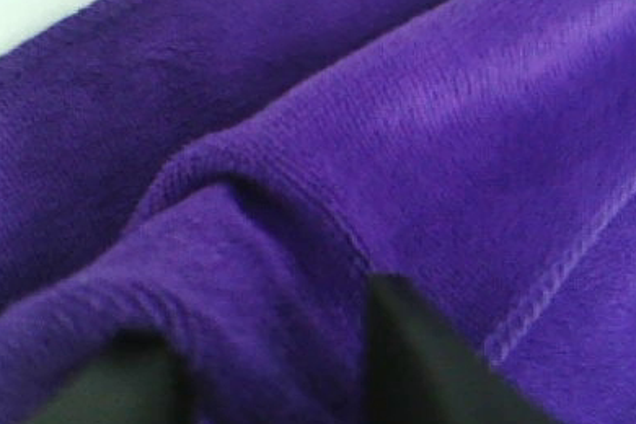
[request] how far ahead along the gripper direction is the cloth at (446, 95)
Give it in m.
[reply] Close to 0.031 meters.
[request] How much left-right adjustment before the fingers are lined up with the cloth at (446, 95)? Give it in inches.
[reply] Close to 1.2 inches right.
